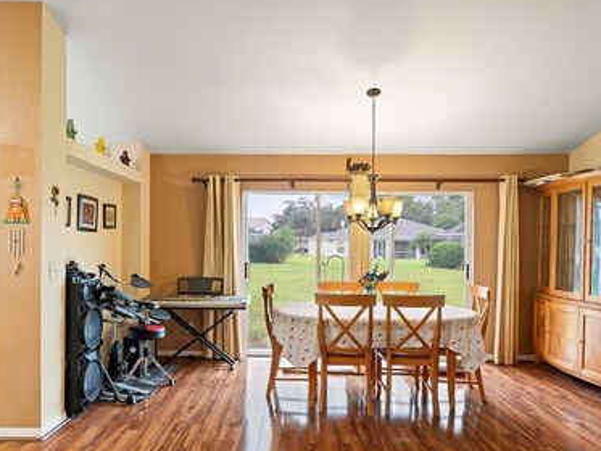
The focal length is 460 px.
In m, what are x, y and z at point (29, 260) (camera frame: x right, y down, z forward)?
(-1.71, 0.22, 2.84)

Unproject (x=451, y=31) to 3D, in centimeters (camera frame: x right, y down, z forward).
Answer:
(103, -132, 329)

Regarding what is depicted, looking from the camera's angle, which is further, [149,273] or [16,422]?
[149,273]

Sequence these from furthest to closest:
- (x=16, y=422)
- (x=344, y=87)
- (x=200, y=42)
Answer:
(x=344, y=87) → (x=200, y=42) → (x=16, y=422)

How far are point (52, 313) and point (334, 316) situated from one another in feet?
6.35

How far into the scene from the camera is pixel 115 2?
2929 mm

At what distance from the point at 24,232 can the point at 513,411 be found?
3672 millimetres

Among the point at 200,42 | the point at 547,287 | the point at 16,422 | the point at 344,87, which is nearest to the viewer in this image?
the point at 16,422

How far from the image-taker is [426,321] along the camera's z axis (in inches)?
136

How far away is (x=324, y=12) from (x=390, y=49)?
644mm

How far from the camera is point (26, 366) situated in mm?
2806

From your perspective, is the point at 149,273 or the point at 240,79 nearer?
the point at 240,79

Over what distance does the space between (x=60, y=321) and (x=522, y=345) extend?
463 cm

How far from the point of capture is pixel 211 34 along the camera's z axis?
327 centimetres

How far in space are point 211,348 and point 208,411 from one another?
4.34ft

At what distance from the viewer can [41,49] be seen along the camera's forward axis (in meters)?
2.89

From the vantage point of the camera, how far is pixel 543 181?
4790 mm

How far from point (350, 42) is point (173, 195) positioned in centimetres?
274

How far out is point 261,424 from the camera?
317 centimetres

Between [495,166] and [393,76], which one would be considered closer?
[393,76]

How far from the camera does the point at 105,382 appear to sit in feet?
12.1

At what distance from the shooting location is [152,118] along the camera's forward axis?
4.40 metres

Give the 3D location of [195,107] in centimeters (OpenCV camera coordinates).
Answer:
(-96, -107, 424)
